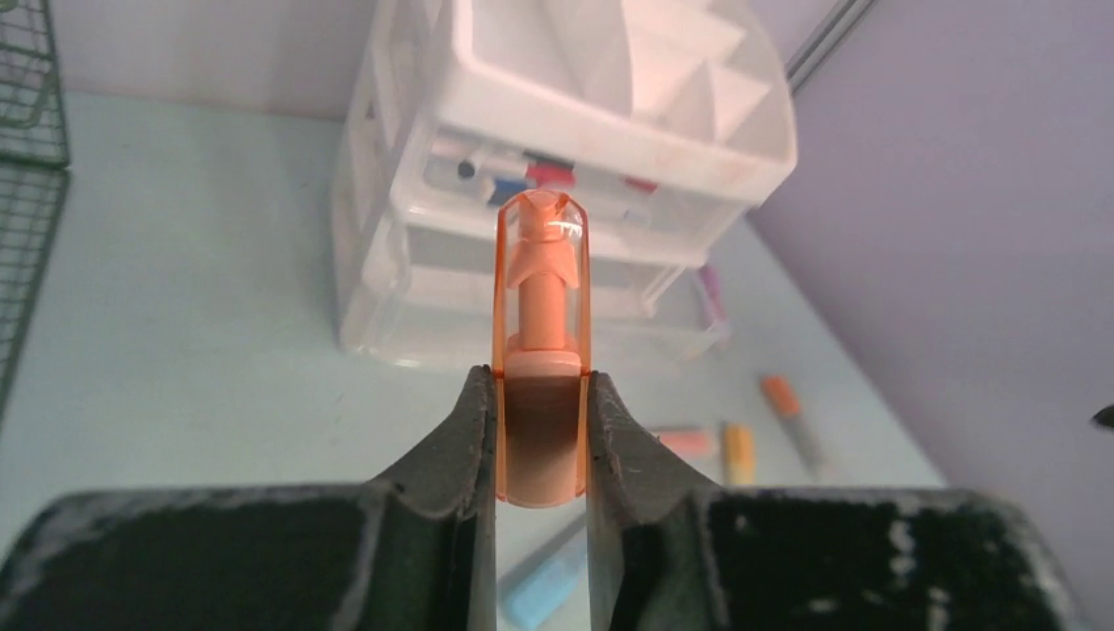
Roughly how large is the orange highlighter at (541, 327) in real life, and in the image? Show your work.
Actual size ≈ 7.5 cm
Edges: (541, 189), (541, 506)
Apparent size = 506 − 189 = 317 px
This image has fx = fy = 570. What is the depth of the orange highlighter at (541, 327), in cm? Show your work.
Distance from the camera = focal length × actual size / apparent size = 570 × 7.5 / 317 = 13.5 cm
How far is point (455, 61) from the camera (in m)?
0.246
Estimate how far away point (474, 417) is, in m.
0.108
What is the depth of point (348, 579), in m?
0.032
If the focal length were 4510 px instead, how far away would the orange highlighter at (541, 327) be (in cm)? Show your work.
Distance from the camera = focal length × actual size / apparent size = 4510 × 7.5 / 317 = 106.7 cm
